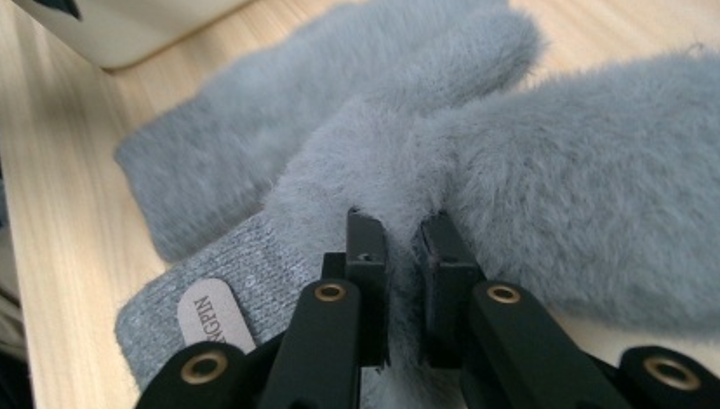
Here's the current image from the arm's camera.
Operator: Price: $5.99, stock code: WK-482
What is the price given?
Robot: The price is $5.99.
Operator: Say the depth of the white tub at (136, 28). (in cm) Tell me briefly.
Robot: The z-distance from the camera to the white tub at (136, 28) is 23.5 cm.
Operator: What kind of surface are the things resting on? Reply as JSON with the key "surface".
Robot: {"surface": "light wood-grain tabletop"}
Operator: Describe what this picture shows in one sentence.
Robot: A black two-jawed gripper is closing on fuzzy grey knitwear that looks like a pair of mittens, with part of a pale container behind.
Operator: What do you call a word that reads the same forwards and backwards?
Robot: A palindrome
